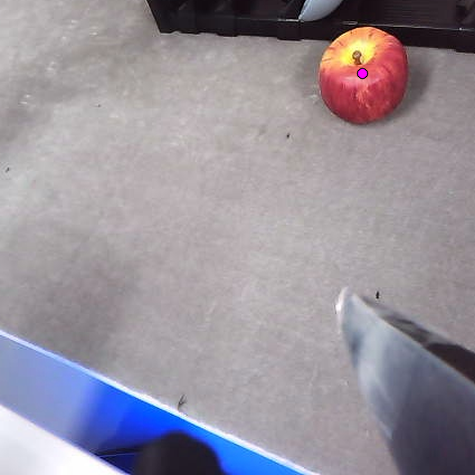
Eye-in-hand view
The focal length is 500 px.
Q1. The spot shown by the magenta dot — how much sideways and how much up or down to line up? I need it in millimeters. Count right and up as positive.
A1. (+150, +26)

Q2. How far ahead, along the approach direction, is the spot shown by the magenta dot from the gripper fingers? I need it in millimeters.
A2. 286

